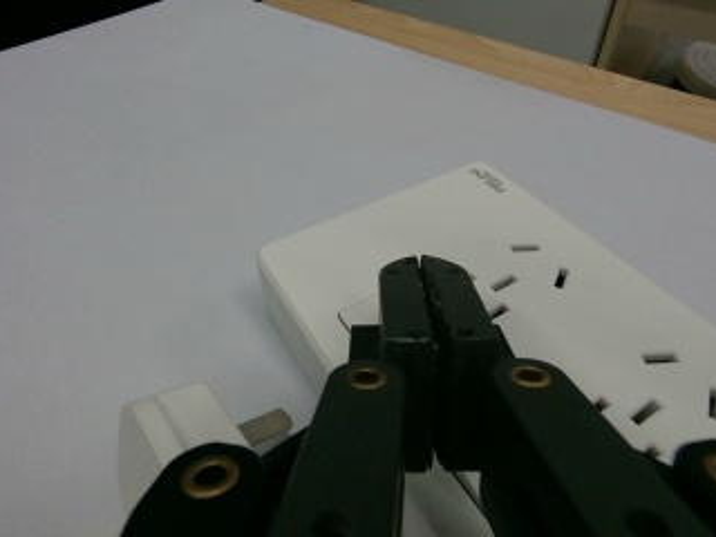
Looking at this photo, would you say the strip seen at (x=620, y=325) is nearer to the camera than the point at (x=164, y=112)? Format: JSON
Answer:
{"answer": true}
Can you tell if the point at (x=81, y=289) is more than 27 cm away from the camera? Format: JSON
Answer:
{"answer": false}
